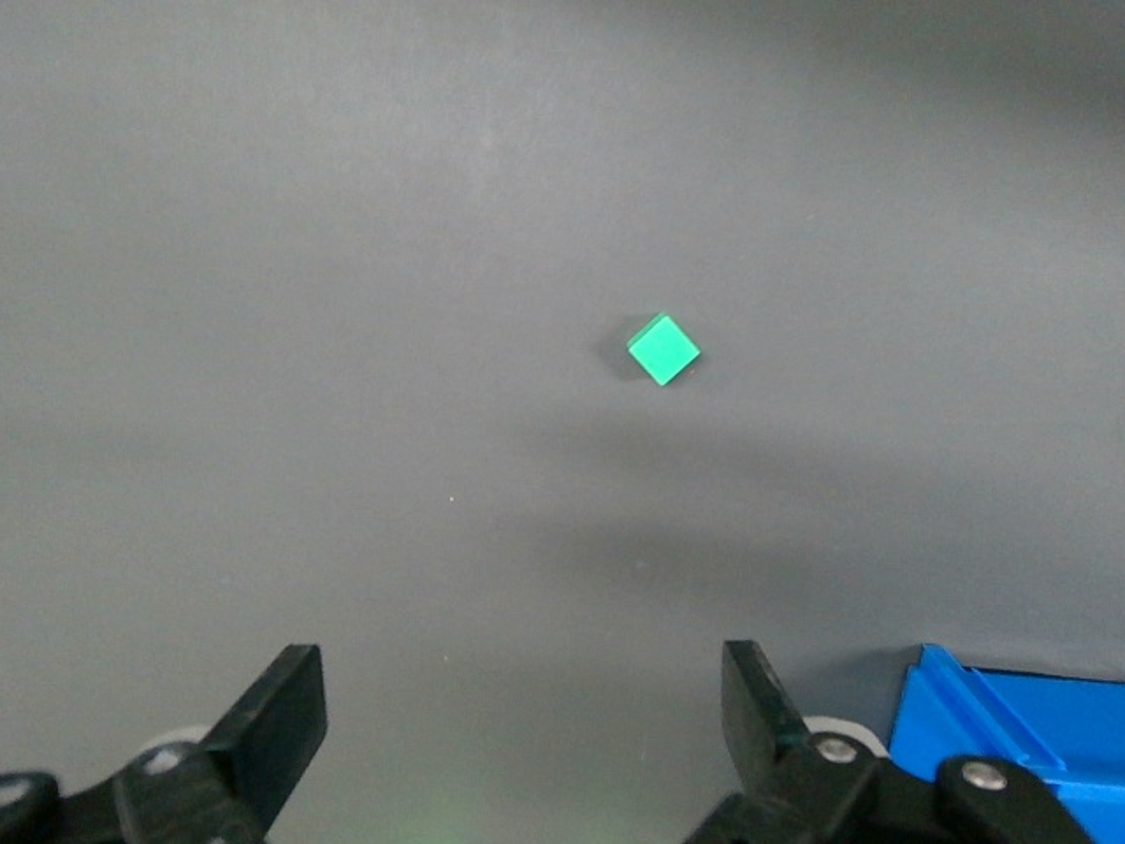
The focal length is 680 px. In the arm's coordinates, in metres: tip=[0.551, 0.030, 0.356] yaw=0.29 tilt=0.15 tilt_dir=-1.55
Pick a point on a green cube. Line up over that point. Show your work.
Green cube: at (661, 347)
Spot straight below the gripper: (572, 403)
Error right in the picture ≈ 0.065 m
Error up in the picture ≈ 0.042 m
Picture right, in the arm's axes = (cos(yaw), sin(yaw)) = (cos(0.29), sin(0.29)) = (0.958, 0.286)
Picture up, in the arm's axes = (-sin(yaw), cos(yaw)) = (-0.286, 0.958)
Move = error right × picture right + error up × picture up = 0.065 × (0.958, 0.286) + 0.042 × (-0.286, 0.958) = (0.050, 0.059) m
Goal = tip + move = (0.551, 0.030) + (0.050, 0.059) = (0.601, 0.089) m
Length of the move = √(0.050² + 0.059²) = 0.077 m
Lined up already (within 0.02 m)? 0.077 ≥ 0.02, so no
